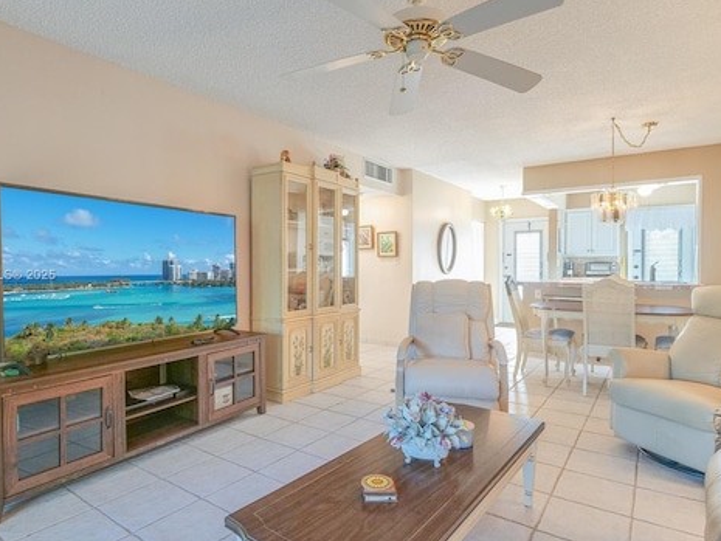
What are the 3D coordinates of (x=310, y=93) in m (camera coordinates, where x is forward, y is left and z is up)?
(3.48, 0.39, 1.40)

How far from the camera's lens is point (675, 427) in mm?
2493

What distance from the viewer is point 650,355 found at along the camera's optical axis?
292 cm

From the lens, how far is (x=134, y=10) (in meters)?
2.32

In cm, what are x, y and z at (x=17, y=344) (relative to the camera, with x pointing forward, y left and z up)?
(225, 178, -39)

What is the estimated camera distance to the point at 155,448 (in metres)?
2.74

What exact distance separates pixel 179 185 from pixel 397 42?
6.94 ft

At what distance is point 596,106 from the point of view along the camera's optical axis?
12.3 feet

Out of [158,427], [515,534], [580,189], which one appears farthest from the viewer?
[580,189]

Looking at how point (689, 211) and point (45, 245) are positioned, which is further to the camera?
point (689, 211)

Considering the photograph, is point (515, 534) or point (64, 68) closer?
point (515, 534)

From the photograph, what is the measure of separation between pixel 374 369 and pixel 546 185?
11.4 ft

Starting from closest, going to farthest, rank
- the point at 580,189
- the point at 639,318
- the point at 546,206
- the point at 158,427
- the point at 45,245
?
the point at 45,245 → the point at 158,427 → the point at 639,318 → the point at 580,189 → the point at 546,206

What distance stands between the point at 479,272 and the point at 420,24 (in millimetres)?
7284

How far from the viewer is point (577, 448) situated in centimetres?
285

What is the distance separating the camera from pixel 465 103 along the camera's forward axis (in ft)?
12.0

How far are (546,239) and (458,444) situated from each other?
7.29 m

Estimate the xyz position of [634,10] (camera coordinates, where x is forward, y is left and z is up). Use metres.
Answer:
(2.32, -1.42, 1.35)

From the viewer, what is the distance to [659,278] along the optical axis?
23.1 ft

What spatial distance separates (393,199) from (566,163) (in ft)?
7.68

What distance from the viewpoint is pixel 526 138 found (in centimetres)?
474

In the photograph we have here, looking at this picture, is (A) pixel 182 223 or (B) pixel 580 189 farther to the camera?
(B) pixel 580 189

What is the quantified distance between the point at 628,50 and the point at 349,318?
3113mm
